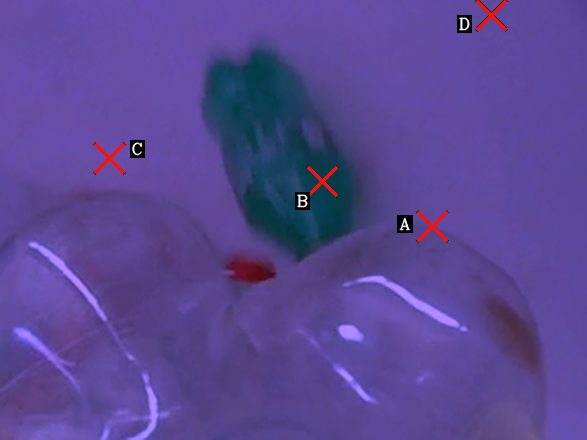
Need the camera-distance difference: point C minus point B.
5.8 in

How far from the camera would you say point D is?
17.7 in

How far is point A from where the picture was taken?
16.1 in

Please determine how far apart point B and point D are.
5.7 in

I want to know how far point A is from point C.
9.5 in

